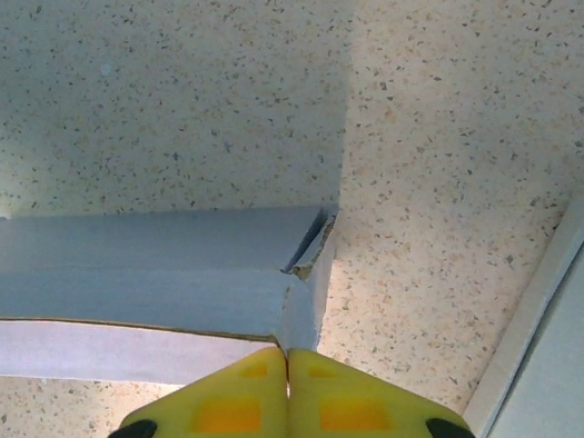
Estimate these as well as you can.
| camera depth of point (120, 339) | 11.2 cm |
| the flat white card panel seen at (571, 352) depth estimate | 18.8 cm |
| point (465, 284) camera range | 22.6 cm |
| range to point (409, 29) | 23.5 cm |
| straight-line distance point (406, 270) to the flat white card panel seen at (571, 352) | 7.9 cm |
